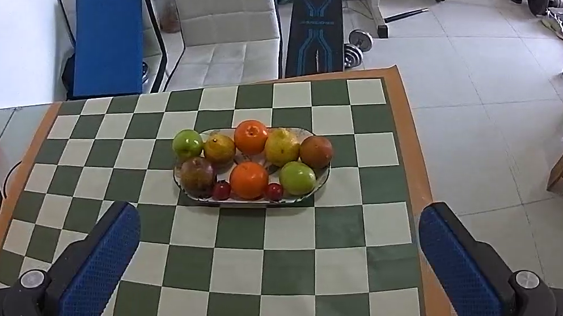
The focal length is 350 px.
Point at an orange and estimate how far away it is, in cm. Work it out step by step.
Position in the image: (247, 177)
Opposite edges: (231, 171), (265, 189)
Span in pixels = √((265 − 231)² + (189 − 171)²) = 38 px
True span ≈ 6.4 cm
Depth = focal length × true span ÷ span in pixels = 350 × 6.4 ÷ 38 = 58.9 cm
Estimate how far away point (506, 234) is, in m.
1.142
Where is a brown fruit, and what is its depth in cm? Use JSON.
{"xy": [316, 152], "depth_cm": 57.0}
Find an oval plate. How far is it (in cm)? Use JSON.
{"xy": [228, 131], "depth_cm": 67.2}
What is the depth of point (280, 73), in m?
1.313
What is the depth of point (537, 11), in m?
2.123
